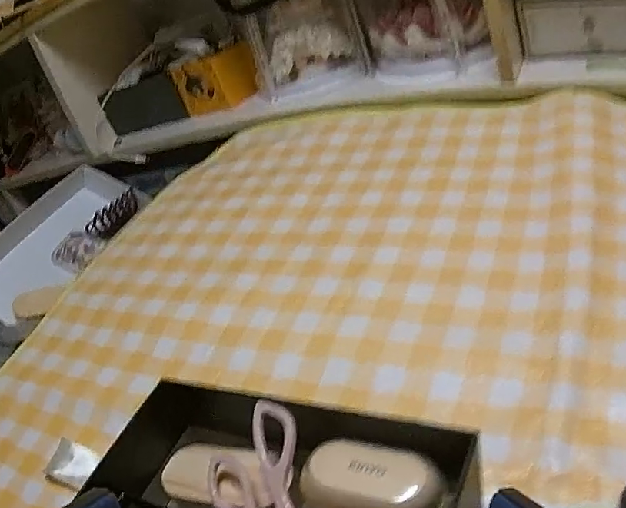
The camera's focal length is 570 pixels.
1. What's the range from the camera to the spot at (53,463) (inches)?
15.3
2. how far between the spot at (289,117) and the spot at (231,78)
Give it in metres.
0.157
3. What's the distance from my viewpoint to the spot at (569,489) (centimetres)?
27.4
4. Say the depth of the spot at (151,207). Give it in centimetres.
68.4
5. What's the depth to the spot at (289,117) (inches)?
29.9
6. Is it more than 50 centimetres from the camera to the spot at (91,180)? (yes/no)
yes
